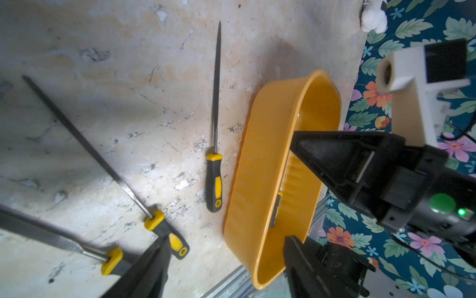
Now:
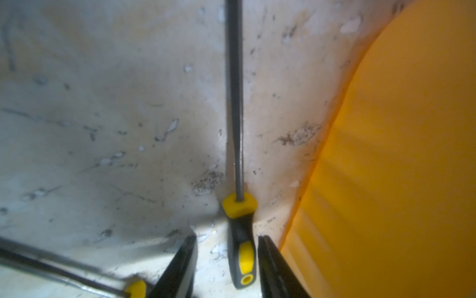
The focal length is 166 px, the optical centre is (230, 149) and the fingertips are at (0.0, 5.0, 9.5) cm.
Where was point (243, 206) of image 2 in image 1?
[215, 158]
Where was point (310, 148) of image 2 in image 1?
[240, 135]
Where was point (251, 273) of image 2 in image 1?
[220, 198]
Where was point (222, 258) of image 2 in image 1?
[201, 201]
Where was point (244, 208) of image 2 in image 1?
[215, 158]
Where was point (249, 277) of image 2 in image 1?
[219, 201]
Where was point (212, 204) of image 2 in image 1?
[200, 158]
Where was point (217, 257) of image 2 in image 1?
[198, 200]
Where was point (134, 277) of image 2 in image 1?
[154, 207]
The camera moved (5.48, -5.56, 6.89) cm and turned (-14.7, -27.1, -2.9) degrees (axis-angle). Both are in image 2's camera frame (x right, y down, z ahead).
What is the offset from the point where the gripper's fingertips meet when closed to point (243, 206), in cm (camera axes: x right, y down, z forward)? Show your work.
In image 1: (215, 158)
Lens distortion: small
Corrected for the turn = (215, 158) rotated by (14.7, 27.1, 2.9) degrees = (299, 114)
Shift in y = 114 - 206 = -92 px
Pixels from centre = 114 - 149 = -35 px
Depth = (focal length * move down - pixels from centre * move ahead) / shift = (166 * (-5.56) - (-35) * 6.89) / (-92) = (-922.96 - (-241.15)) / (-92) = -681.81 / (-92) = 7.4 cm
Right of the camera = (x - centre x) * depth / focal length = (243 - 230) * 7.4 / 166 = 0.6 cm
Down from the camera = (y - centre y) * depth / focal length = (206 - 149) * 7.4 / 166 = 2.5 cm
Offset = (right, down, depth) - fingertips = (0.6, 2.5, 7.4) - (0.0, 5.0, 9.5) = (0.6, -2.5, -2.1) cm
If I closed now, would that point be between the fingertips? no
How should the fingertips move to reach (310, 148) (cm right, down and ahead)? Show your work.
In image 1: (240, 135)
Lens distortion: small
Corrected for the turn = (240, 135) rotated by (14.7, 27.1, 2.9) degrees = (334, 86)
Shift in y = 86 - 148 = -62 px
Pixels from centre = 86 - 149 = -63 px
Depth = (focal length * move down - pixels from centre * move ahead) / shift = (166 * (-5.56) - (-63) * 6.89) / (-62) = (-922.96 - (-434.07)) / (-62) = -488.89 / (-62) = 7.9 cm
Right of the camera = (x - centre x) * depth / focal length = (310 - 230) * 7.9 / 166 = 3.8 cm
Down from the camera = (y - centre y) * depth / focal length = (148 - 149) * 7.9 / 166 = 0.0 cm
Offset = (right, down, depth) - fingertips = (3.8, 0.0, 7.9) - (0.0, 5.0, 9.5) = (3.8, -5.0, -1.6) cm
If I closed now, would that point be between the fingertips? no
